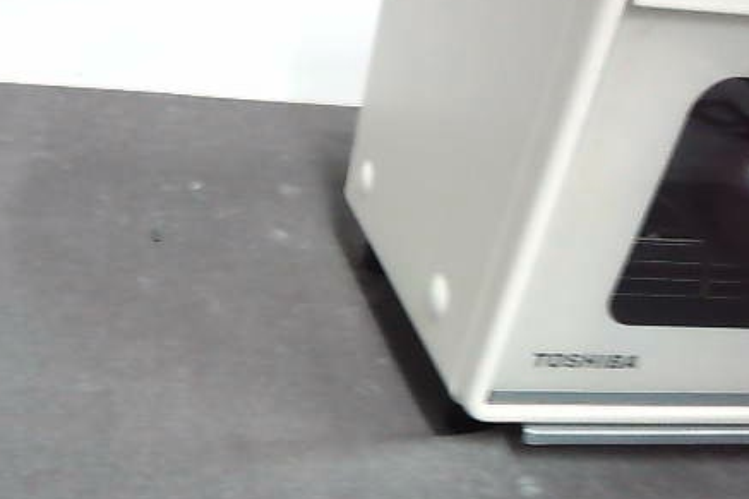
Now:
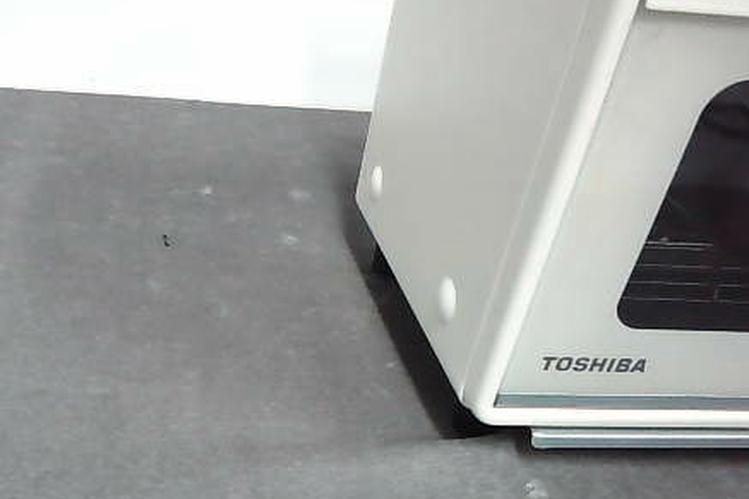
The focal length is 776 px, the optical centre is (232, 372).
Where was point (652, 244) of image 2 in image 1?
[642, 240]
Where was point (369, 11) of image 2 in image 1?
[357, 7]
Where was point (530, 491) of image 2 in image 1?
[524, 487]
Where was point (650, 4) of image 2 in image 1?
[638, 0]
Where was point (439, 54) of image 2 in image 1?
[431, 50]
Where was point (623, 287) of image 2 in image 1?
[613, 283]
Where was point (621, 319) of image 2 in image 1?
[612, 316]
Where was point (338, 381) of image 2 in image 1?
[331, 378]
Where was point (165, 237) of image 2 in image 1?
[155, 233]
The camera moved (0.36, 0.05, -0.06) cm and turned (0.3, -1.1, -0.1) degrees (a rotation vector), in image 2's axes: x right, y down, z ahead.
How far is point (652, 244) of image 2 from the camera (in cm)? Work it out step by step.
Match in image 1: (642, 240)
Lens distortion: small
Corrected for the turn = (642, 240) rotated by (-0.3, 1.1, 0.1) degrees = (661, 244)
Shift in x = 661 - 652 = 9 px, too small to triangulate
Depth by eye ≈ 26.5 cm
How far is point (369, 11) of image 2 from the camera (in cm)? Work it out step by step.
Match in image 1: (357, 7)
Lens distortion: small
Corrected for the turn = (357, 7) rotated by (-0.3, 1.1, 0.1) degrees = (373, 11)
Shift in x = 373 - 369 = 4 px, too small to triangulate
Depth by eye ≈ 67.8 cm
